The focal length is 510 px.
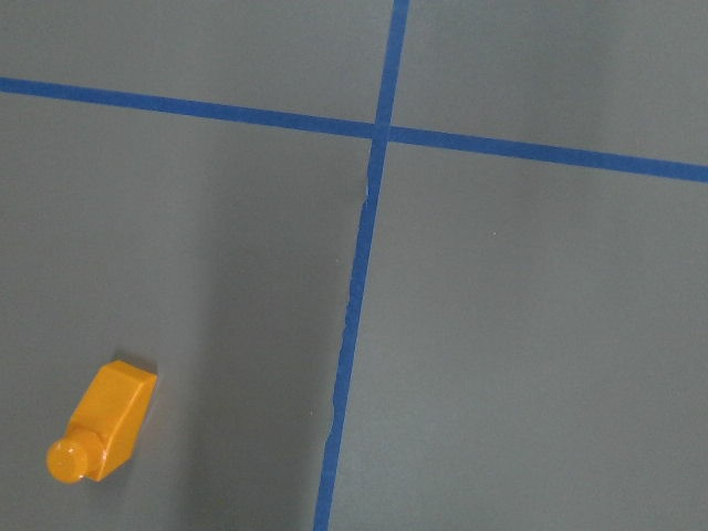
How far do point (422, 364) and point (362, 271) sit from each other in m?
0.072

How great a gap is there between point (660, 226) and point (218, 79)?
0.300 m

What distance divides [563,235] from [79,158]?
12.91 inches

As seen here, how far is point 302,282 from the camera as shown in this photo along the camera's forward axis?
34.0 centimetres

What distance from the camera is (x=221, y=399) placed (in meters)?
0.349

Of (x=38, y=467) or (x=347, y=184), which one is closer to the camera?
(x=347, y=184)

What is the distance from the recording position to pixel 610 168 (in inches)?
12.59

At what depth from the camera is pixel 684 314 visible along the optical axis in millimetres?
319

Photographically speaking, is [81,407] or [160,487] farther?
[160,487]

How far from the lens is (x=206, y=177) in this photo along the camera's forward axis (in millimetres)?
344

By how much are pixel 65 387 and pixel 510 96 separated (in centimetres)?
36.1

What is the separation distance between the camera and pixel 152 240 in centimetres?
34.9

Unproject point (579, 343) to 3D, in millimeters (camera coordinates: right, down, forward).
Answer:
(142, 51, 325)

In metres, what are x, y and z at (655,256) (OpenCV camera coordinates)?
(0.187, -0.005, 0.319)

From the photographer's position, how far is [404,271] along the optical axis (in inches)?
13.15

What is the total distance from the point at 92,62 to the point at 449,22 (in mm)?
241

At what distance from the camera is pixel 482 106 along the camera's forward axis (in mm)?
325

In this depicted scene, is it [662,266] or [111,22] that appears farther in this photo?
[111,22]

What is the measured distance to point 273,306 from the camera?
0.343 metres

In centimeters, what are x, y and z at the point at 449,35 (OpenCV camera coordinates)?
(6.0, -14.5, 32.5)

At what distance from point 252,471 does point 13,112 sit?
29.9 centimetres
